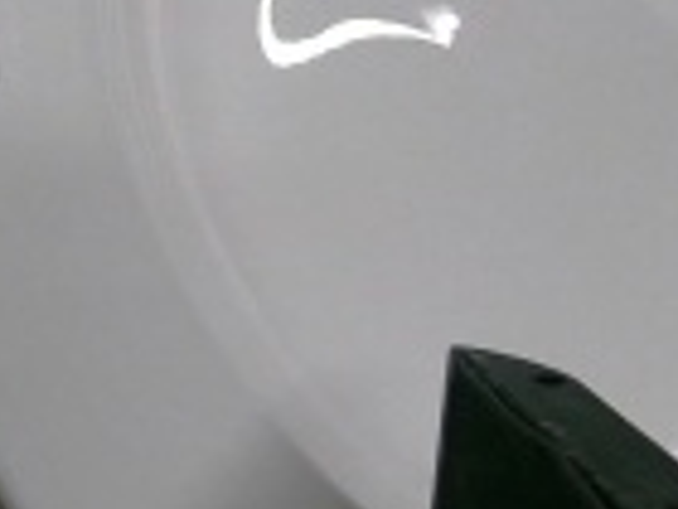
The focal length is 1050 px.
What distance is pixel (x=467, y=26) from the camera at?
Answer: 17.6 cm.
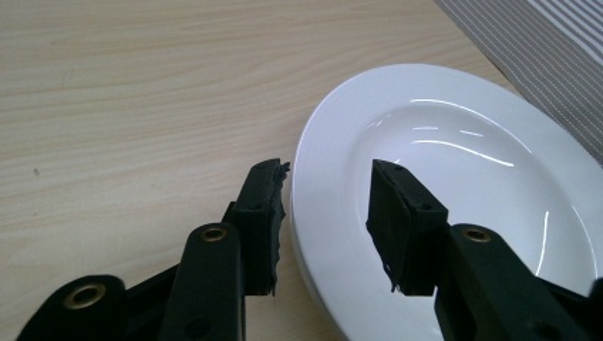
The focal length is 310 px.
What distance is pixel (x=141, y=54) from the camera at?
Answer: 25.3 cm.
